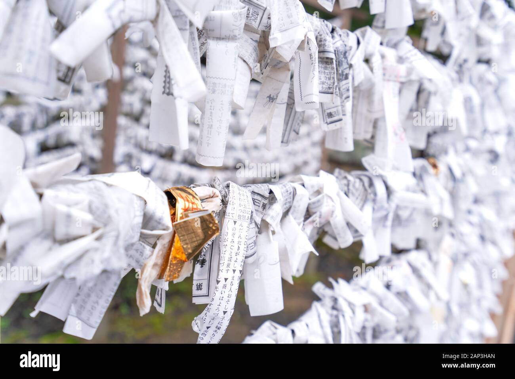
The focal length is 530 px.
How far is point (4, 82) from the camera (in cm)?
36.4
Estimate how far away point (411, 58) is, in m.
0.654
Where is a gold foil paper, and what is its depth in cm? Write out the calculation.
Position in the image: (178, 213)
Edges: (169, 280), (185, 186)
Apparent span = √((185 - 169)² + (280 - 186)²) = 95 px
Real span ≈ 8.0 cm
Depth = focal length · real span / apparent span = 530 · 8.0 / 95 = 44.6 cm
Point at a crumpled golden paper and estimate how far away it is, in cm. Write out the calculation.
Position in the image: (185, 230)
Edges: (175, 278), (193, 190)
Apparent span = √((193 - 175)² + (278 - 190)²) = 90 px
Real span ≈ 7.5 cm
Depth = focal length · real span / apparent span = 530 · 7.5 / 90 = 44.2 cm
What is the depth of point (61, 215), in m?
0.366
